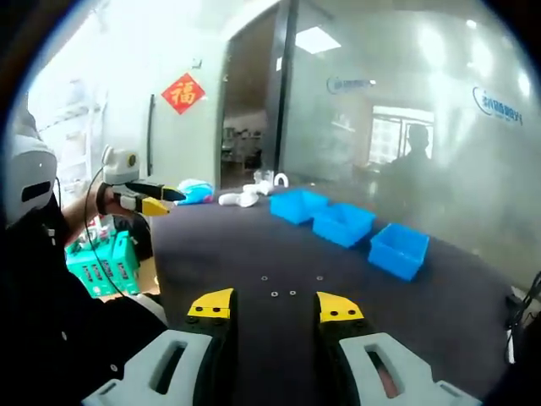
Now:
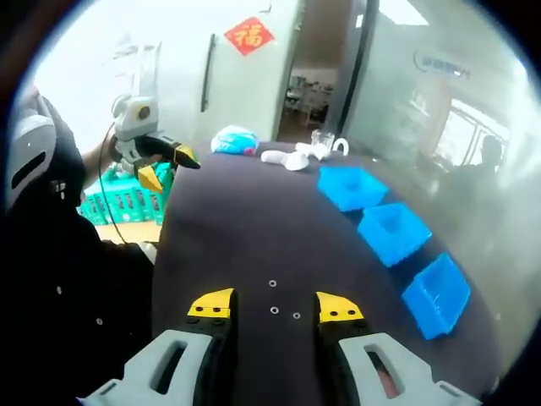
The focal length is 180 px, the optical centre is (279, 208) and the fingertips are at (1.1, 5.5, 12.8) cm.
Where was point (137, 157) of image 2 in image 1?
[135, 193]
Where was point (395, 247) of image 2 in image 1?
[349, 230]
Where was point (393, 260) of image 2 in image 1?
[351, 241]
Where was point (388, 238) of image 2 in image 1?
[341, 227]
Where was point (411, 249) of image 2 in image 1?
[364, 229]
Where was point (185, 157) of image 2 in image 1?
[172, 193]
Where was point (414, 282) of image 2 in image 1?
[373, 244]
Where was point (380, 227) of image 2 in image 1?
[332, 221]
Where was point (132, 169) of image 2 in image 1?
[134, 203]
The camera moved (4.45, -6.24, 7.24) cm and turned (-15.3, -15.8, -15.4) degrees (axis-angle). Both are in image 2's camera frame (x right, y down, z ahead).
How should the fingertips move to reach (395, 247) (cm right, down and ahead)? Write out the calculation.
Same point in image 1: (349, 230)
Lens distortion: too large to triangulate
Depth by eye ≈ 25.6 cm
Right of the camera ≈ 19.7 cm
Down from the camera ≈ 6.6 cm
From the fingertips = (right, down, depth) − fingertips = (19.7, 6.6, 25.6) − (1.1, 5.5, 12.8) = (18.6, 1.1, 12.8) cm
Between the fingers? no
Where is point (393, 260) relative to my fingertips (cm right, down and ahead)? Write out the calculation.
Same point in image 1: (351, 241)
Lens distortion: too large to triangulate
Depth by eye ≈ 26.2 cm
Right of the camera ≈ 20.1 cm
Down from the camera ≈ 9.2 cm
From the fingertips = (right, down, depth) − fingertips = (20.1, 9.2, 26.2) − (1.1, 5.5, 12.8) = (19.0, 3.7, 13.4) cm
Between the fingers? no
